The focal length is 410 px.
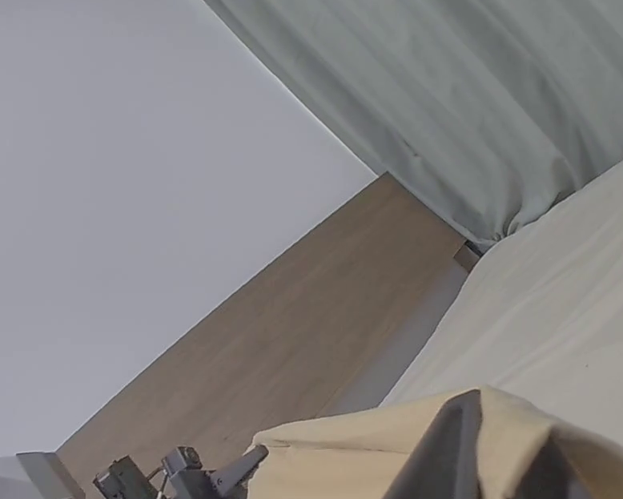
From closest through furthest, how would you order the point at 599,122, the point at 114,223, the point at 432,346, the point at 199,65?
the point at 599,122
the point at 432,346
the point at 114,223
the point at 199,65

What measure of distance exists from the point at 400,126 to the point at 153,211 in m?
0.839

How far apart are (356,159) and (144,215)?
759 millimetres

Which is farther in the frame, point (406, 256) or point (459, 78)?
point (406, 256)

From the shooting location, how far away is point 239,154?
148.7 cm

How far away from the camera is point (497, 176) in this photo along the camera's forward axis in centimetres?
119.4

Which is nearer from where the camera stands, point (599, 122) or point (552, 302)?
point (552, 302)

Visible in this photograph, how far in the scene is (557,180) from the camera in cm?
102.4

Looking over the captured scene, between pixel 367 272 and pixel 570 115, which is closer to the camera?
pixel 570 115

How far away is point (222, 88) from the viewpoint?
158.8 centimetres

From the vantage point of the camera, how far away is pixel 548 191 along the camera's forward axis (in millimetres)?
1070

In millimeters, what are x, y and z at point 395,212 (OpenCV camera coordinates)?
(285, -125, 1443)

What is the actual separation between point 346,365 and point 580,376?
0.817 m

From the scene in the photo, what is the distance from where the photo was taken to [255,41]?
1592mm

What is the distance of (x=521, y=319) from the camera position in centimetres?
69.4

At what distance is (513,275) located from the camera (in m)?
0.942

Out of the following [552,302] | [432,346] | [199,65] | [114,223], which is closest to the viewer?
[552,302]

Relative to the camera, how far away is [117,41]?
1.583 meters

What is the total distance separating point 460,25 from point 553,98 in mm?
333

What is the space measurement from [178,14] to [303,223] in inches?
43.06

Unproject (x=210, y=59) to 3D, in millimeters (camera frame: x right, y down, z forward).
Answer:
(-443, -725, 1633)

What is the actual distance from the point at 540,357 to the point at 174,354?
2.995 feet

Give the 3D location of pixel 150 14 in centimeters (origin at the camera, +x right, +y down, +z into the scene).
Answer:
(-75.3, -93.6, 166.7)
